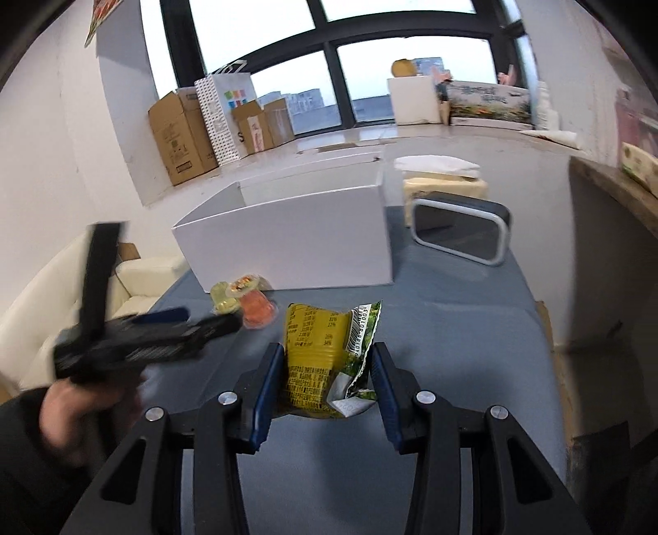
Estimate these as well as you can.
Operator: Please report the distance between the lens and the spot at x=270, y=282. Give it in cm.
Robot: The depth is 32.3 centimetres.
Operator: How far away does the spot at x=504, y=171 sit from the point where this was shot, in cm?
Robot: Approximately 40.2 centimetres.
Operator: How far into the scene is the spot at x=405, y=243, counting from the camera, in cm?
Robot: Estimated at 35.2 centimetres.
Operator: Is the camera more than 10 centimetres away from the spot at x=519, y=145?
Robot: Yep
